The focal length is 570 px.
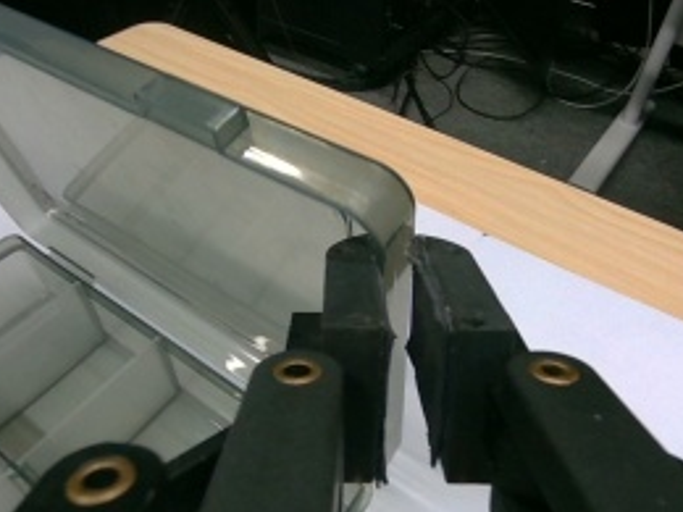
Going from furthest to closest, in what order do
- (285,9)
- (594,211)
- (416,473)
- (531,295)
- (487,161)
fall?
(285,9), (487,161), (594,211), (531,295), (416,473)

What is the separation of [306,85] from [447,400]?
42.8 cm

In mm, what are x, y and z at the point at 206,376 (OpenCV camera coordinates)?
(-52, 46, 219)

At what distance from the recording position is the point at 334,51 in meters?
1.534

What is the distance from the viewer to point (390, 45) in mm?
1571

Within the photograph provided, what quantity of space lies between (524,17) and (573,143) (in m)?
0.466

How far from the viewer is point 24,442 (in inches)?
9.24

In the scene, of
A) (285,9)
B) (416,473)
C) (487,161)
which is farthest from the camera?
(285,9)

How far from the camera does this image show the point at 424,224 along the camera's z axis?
0.331 metres

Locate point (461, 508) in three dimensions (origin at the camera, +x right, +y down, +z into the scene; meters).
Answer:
(0.046, 0.097, 0.221)

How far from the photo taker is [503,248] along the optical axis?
0.317 meters

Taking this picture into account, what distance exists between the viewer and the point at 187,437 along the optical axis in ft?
0.780

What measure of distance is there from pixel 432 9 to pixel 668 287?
5.150 feet

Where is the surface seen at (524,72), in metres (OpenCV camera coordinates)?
(0.547, -0.551, 1.695)

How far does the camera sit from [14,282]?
10.33 inches

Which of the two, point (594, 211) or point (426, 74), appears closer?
point (594, 211)

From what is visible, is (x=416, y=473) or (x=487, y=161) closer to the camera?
(x=416, y=473)

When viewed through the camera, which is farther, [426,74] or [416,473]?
[426,74]

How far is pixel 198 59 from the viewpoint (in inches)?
19.54

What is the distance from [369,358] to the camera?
0.073m

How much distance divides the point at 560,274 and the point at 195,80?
0.329 m

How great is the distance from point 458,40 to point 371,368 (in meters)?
1.893

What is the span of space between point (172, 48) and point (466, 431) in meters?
0.507
